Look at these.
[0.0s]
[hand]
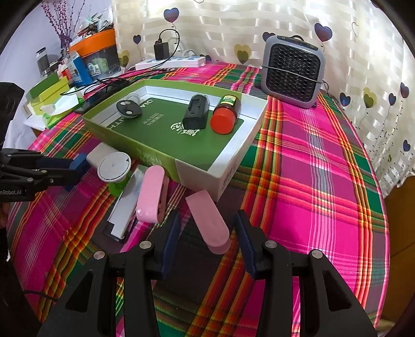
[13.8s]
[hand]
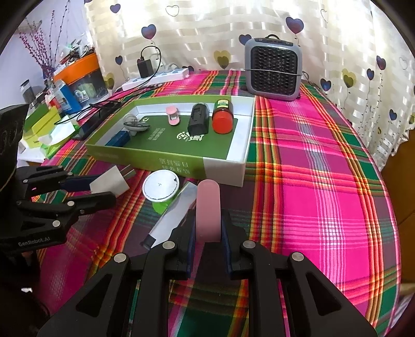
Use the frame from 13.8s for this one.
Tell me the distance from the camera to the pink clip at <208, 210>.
Roughly 4.4 inches
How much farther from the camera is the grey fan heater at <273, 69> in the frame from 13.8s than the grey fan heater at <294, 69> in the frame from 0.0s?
1.4 inches
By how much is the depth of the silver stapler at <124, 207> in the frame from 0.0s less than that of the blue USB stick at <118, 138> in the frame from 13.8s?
3.9 inches
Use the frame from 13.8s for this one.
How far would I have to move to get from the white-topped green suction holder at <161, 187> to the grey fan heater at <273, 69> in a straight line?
Roughly 11.5 inches
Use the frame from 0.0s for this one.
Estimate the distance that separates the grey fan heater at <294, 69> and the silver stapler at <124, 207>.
Roughly 12.5 inches
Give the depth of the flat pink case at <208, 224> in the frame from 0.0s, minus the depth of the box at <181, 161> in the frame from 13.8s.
-2.1 inches
